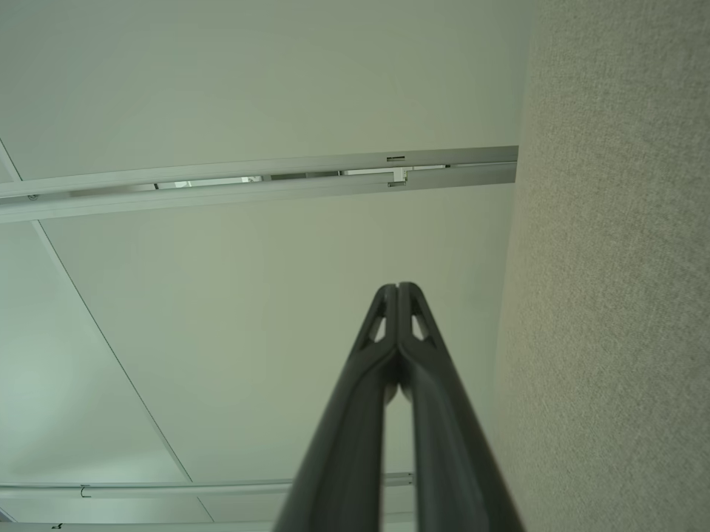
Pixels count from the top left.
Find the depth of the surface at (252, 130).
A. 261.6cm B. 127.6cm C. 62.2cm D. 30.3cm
C
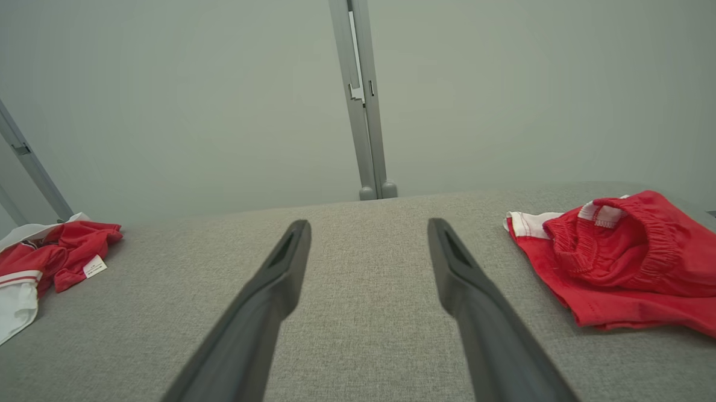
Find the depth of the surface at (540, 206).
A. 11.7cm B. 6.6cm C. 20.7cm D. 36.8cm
D
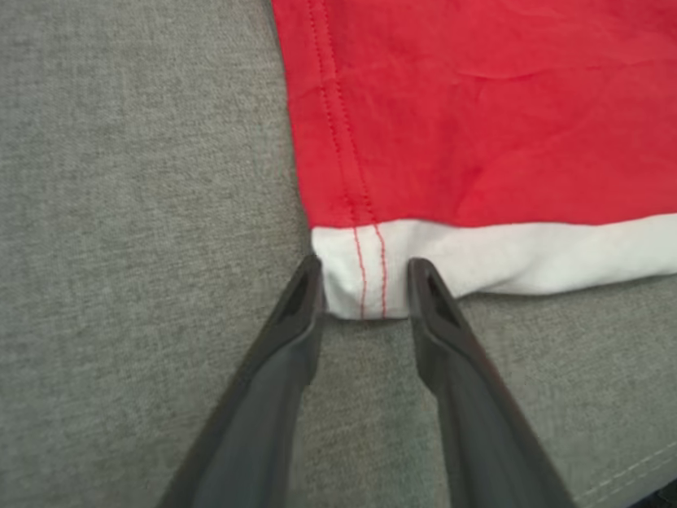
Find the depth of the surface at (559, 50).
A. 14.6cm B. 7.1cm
A
